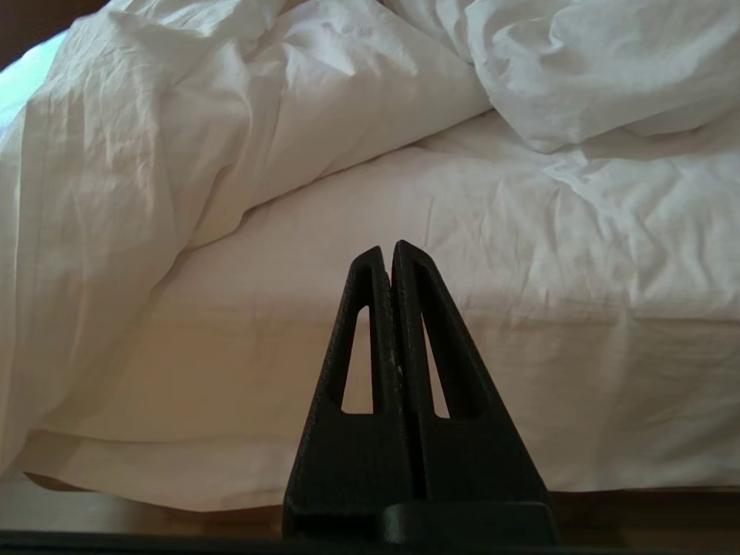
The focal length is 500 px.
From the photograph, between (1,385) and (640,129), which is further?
(640,129)

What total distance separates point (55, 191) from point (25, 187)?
0.016m

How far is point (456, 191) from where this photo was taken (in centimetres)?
45.8

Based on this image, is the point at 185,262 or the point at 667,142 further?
the point at 667,142

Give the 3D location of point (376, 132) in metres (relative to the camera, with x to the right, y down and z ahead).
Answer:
(0.005, -0.132, 0.463)

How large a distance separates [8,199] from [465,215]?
0.338 metres

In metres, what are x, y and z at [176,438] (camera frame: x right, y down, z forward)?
(-0.201, 0.166, 0.510)

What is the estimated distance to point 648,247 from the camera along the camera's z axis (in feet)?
1.401

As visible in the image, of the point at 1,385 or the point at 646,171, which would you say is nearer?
the point at 1,385

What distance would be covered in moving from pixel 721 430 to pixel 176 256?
0.506 metres

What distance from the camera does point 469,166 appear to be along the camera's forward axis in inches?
19.21

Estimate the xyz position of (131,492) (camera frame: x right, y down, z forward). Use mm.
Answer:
(-259, 234, 531)

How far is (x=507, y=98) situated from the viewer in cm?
50.0

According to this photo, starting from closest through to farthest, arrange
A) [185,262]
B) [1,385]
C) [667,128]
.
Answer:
[1,385] → [185,262] → [667,128]

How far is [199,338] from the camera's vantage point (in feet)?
1.419

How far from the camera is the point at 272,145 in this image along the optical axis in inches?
16.08

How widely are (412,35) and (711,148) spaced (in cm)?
31.5

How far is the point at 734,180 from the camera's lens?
18.30 inches

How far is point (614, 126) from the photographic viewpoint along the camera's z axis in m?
0.490

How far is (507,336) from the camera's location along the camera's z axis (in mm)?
421

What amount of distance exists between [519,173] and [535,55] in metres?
0.109

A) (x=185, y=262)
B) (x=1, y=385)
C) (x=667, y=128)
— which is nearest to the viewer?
(x=1, y=385)

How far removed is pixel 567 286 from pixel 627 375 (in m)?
0.104
